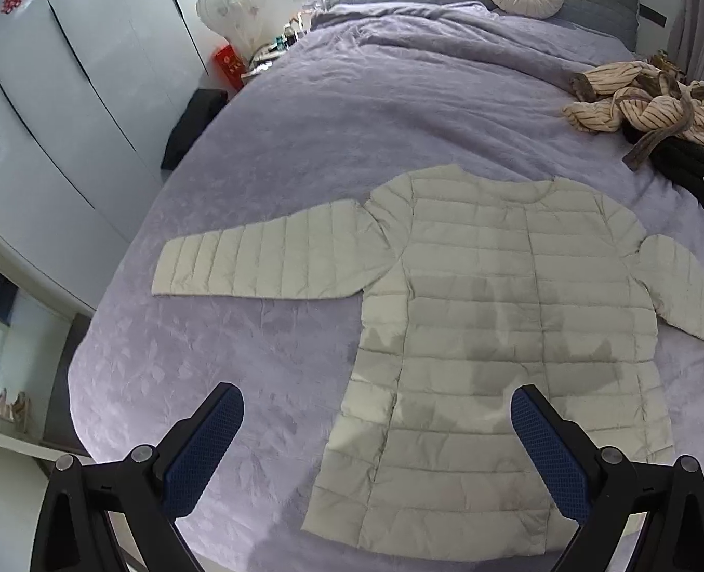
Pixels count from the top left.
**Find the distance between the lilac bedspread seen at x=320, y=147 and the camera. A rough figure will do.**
60 cm.

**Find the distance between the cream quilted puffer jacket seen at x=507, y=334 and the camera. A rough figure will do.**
32 cm.

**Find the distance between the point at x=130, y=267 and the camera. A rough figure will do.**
52 cm.

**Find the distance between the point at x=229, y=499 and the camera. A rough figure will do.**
29 cm.

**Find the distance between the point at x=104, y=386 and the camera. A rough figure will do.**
39 cm.

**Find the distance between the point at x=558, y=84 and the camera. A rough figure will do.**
63 cm.

